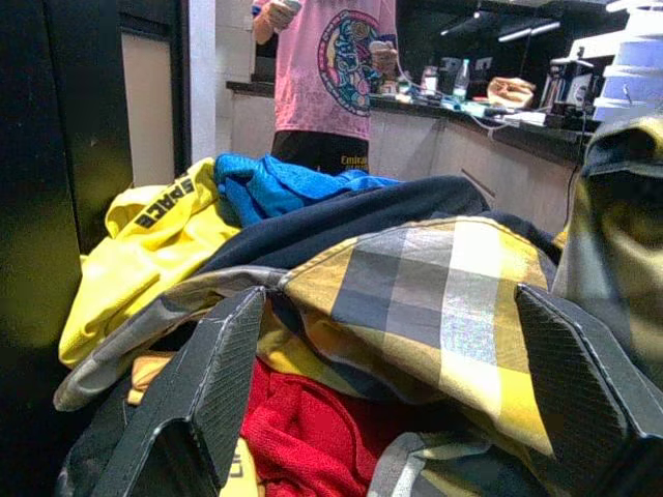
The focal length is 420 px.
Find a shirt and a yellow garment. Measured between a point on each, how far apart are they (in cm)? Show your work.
Shirt: at (325, 72), depth ≈ 120.6 cm
Yellow garment: at (155, 243), depth ≈ 36.7 cm
Difference in the image plane ≈ 51.8 cm
Depth difference = 120.6 − 36.7 = 83.9 cm
Distance = √(difference in the image plane² + depth difference²) = √(51.8² + 83.9²) = 98.6 cm
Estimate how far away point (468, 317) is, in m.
0.242
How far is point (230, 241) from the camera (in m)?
0.324
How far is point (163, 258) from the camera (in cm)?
35.9
